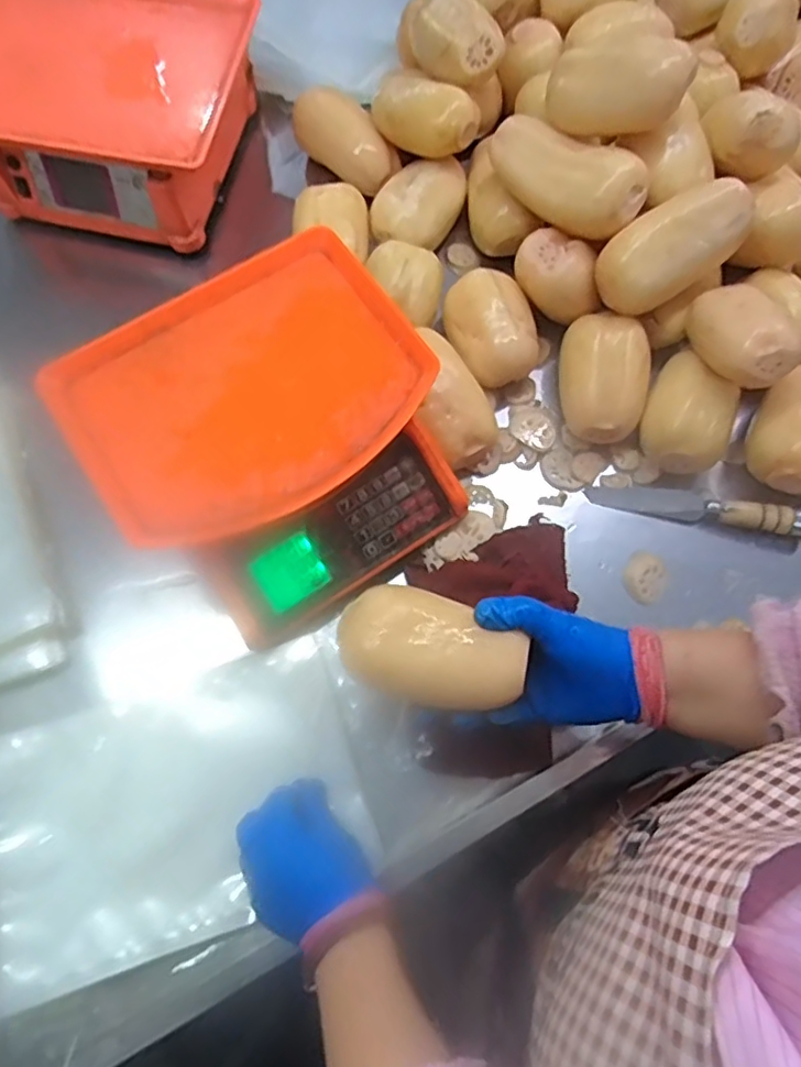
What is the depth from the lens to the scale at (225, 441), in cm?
58.6
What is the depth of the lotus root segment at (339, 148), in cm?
73.6
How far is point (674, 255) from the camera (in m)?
0.57
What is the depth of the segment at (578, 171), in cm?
62.9
